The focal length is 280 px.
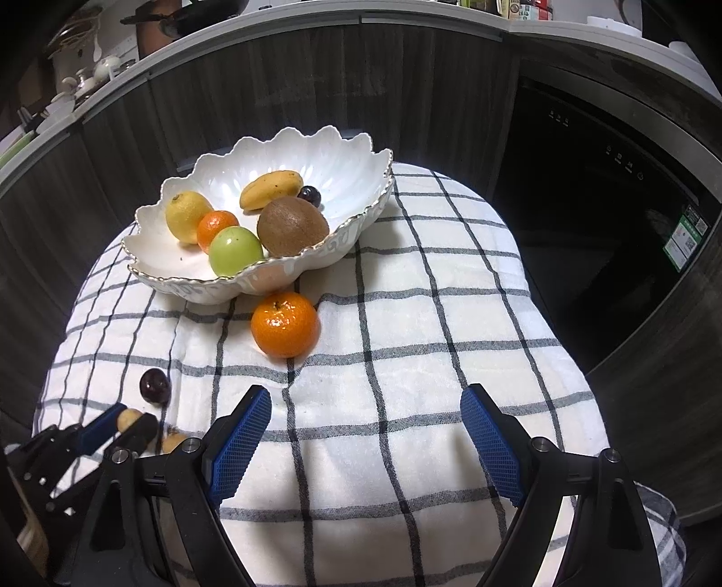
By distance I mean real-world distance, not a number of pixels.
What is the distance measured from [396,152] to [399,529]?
808mm

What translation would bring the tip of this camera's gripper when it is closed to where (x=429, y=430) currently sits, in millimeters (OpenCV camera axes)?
(39, 38, 31)

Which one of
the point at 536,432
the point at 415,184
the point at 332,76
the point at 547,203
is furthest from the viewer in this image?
the point at 547,203

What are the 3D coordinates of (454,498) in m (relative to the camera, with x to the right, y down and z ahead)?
(0.053, 0.111, 0.132)

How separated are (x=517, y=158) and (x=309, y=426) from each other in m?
0.772

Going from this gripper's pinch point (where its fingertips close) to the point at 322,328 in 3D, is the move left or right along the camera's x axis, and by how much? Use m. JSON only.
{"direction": "left", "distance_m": 0.033}

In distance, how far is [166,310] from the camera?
224 mm

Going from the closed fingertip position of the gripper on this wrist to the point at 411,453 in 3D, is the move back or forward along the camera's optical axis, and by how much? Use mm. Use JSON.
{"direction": "forward", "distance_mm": 22}

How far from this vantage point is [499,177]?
69.6cm

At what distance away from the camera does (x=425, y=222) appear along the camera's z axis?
0.934 feet

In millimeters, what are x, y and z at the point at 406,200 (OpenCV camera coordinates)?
(49, -132, 312)

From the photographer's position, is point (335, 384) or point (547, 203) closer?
point (335, 384)

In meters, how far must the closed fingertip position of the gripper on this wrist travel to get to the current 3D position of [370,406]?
0.049

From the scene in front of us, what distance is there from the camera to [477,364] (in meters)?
0.186

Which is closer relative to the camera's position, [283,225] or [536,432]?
[536,432]

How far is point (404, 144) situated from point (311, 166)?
0.477 metres

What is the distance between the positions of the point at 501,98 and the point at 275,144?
0.639 metres

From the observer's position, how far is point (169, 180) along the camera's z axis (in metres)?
0.262

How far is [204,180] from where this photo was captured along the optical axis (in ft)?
0.973

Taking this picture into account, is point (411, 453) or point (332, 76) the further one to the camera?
point (332, 76)

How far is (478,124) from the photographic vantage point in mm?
605

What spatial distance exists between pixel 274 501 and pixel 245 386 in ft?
0.275

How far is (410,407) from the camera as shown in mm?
170

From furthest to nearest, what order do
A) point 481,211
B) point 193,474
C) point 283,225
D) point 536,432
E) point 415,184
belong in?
point 415,184
point 481,211
point 283,225
point 536,432
point 193,474

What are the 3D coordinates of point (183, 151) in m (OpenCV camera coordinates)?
(-0.552, -0.482, 0.607)

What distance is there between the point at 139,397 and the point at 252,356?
0.378 ft

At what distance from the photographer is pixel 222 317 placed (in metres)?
0.218
